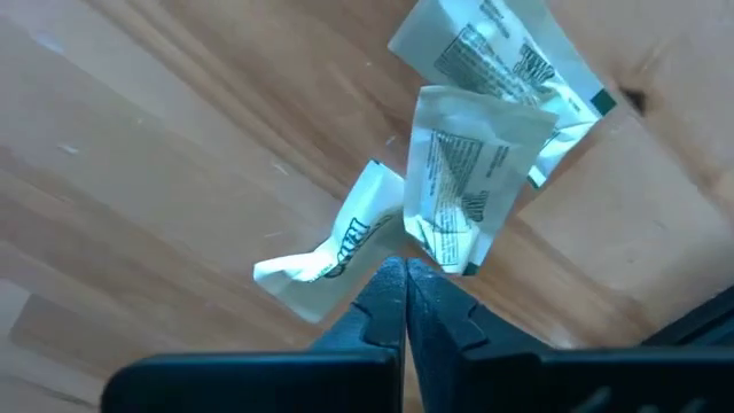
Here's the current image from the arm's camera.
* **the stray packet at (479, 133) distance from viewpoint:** 3.7 inches
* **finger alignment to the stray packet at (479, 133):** right by 0.6 inches / up by 1.6 inches
